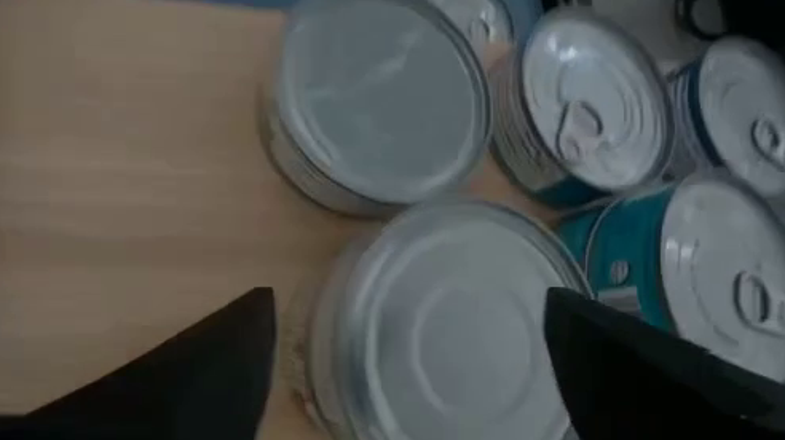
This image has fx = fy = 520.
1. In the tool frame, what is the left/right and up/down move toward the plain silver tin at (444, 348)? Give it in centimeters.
right: 1.2 centimetres, then down: 2.5 centimetres
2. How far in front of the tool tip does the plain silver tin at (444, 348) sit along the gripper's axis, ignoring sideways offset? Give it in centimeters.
2.1 centimetres
